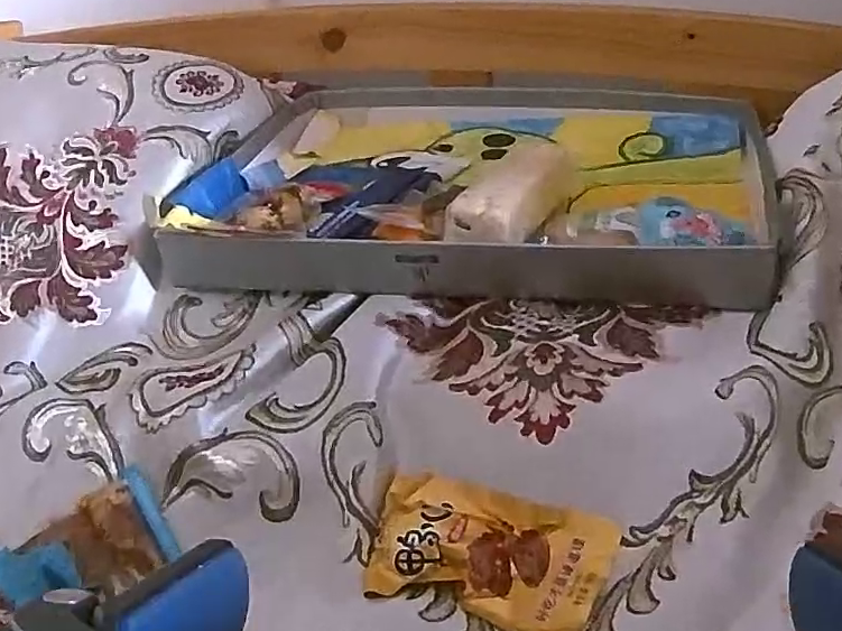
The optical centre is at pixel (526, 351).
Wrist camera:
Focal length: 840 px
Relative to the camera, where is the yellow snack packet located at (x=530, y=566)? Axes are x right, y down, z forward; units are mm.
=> [5, 90, 330]
